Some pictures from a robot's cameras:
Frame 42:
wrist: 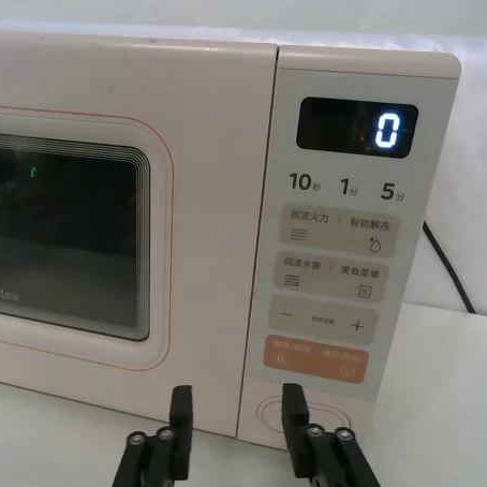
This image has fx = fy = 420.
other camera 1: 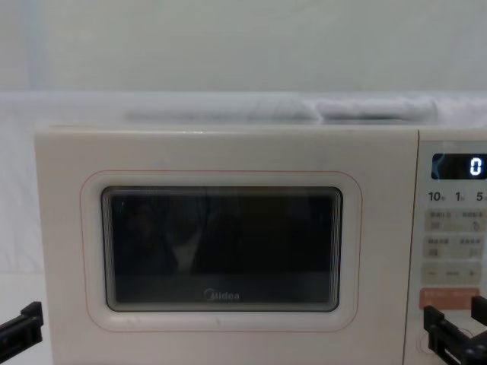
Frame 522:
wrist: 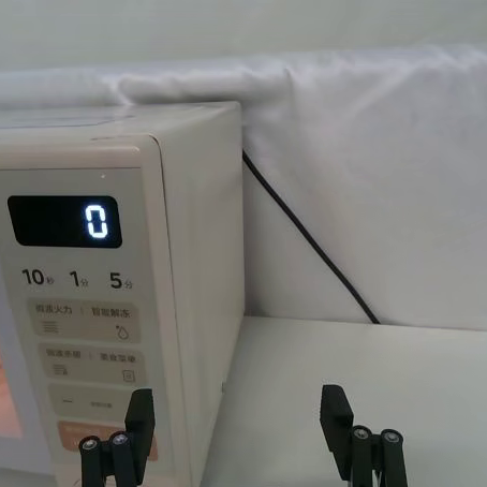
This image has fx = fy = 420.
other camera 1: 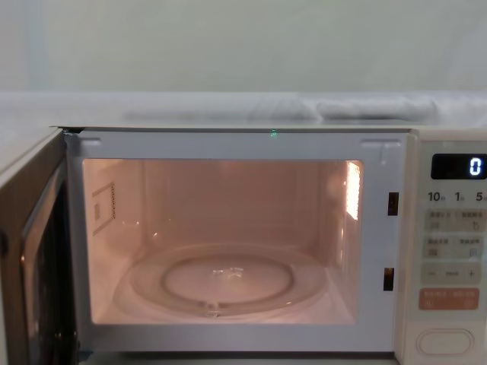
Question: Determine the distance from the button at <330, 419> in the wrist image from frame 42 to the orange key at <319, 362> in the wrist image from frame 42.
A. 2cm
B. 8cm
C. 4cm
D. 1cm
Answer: C

